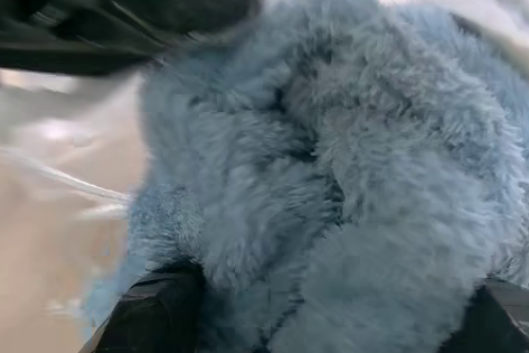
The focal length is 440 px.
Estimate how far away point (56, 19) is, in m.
0.08
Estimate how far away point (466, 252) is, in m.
0.07
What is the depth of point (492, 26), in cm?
9.3
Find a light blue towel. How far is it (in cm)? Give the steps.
Pixel: (353, 164)
Endpoints: (145, 84), (449, 335)
Size in the image = sqrt((449 - 145)^2 + (335 - 84)^2) = 394 px
True size ≈ 7.4 cm
Depth = focal length * true size / size in the image = 440 * 7.4 / 394 = 8.3 cm
